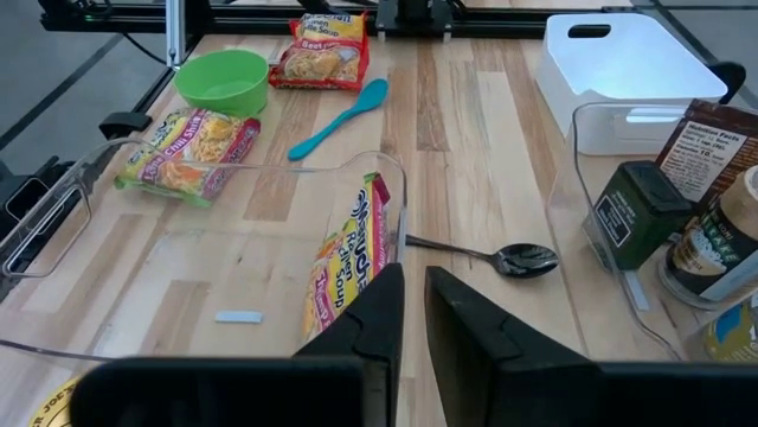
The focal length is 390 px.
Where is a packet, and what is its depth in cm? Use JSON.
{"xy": [351, 256], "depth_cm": 25.6}
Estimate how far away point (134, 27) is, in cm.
67.9
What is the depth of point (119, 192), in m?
0.420
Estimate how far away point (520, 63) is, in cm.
58.8
